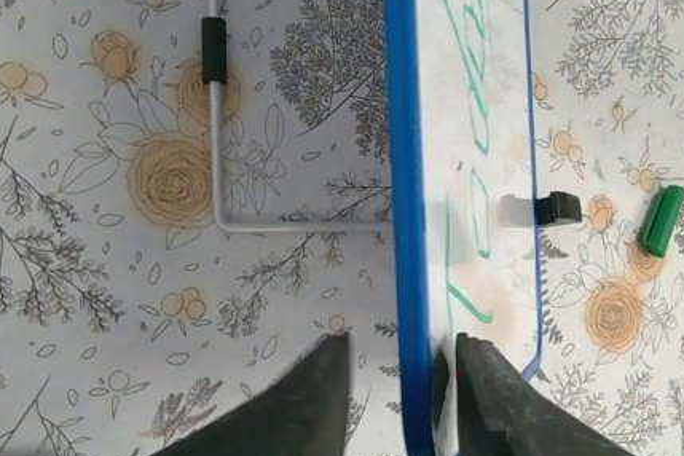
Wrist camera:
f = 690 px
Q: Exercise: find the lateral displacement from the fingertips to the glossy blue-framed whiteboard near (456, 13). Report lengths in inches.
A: right 0.5 inches
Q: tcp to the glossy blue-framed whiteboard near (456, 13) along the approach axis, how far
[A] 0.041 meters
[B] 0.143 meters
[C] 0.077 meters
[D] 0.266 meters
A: C
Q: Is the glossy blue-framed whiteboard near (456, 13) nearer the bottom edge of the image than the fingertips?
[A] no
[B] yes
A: A
